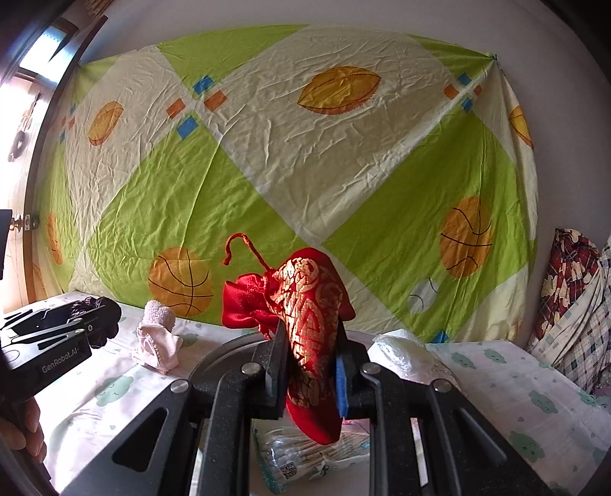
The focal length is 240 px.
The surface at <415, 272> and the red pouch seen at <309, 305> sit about 14.4 inches from each other.
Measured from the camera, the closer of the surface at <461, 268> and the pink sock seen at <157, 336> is the pink sock seen at <157, 336>.
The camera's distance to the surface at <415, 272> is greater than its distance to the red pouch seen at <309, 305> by 12.1 inches.
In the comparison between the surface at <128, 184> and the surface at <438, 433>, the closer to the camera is the surface at <438, 433>.
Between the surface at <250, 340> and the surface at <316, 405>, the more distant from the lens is the surface at <250, 340>.
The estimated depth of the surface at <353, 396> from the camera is 2.6 inches.
